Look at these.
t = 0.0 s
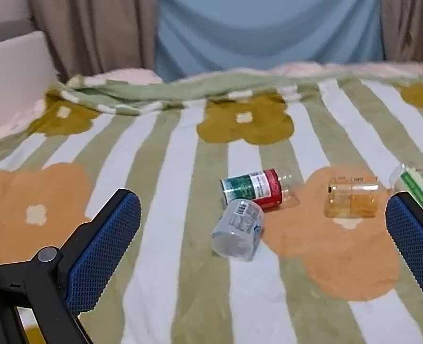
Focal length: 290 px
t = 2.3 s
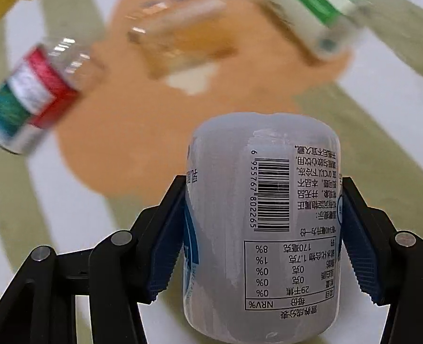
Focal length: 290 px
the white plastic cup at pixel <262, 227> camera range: 8.1 cm.
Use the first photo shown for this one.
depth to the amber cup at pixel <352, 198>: 39.9 cm.
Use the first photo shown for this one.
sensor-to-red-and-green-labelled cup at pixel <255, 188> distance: 44.3 cm.
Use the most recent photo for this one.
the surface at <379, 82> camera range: 20.4 cm.
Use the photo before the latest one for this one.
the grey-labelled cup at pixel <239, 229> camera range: 37.3 cm.
